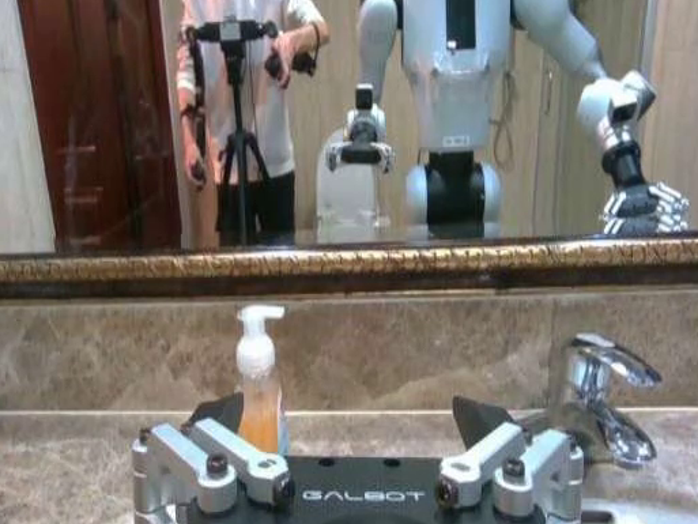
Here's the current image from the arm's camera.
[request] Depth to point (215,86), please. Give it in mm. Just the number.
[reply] 1425
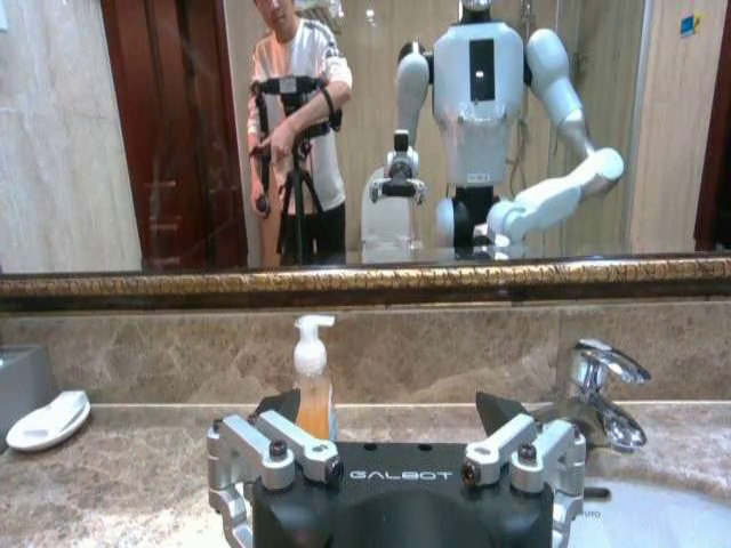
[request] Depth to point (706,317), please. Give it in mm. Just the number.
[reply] 479
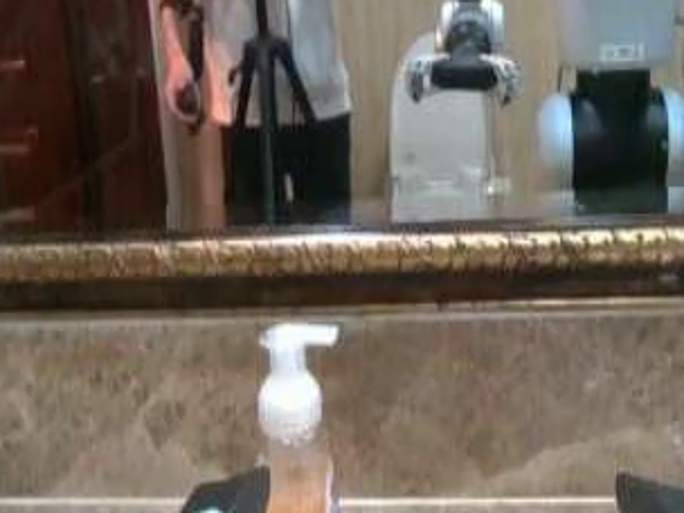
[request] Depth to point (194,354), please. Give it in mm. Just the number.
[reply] 551
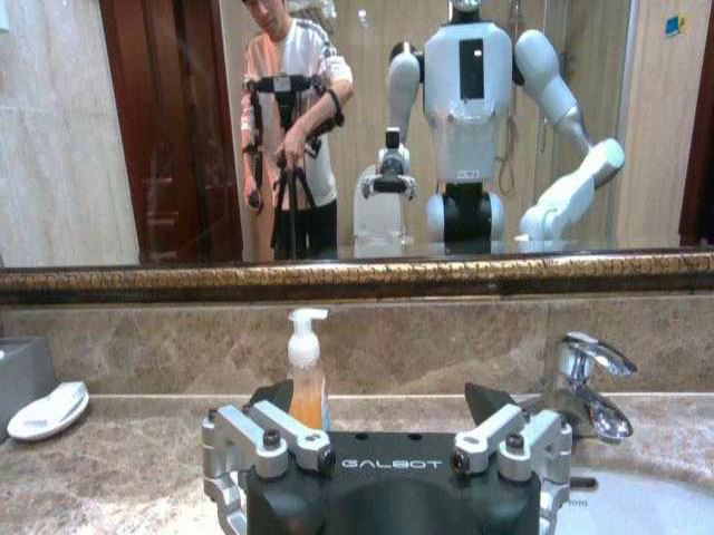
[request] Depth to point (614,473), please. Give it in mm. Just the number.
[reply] 419
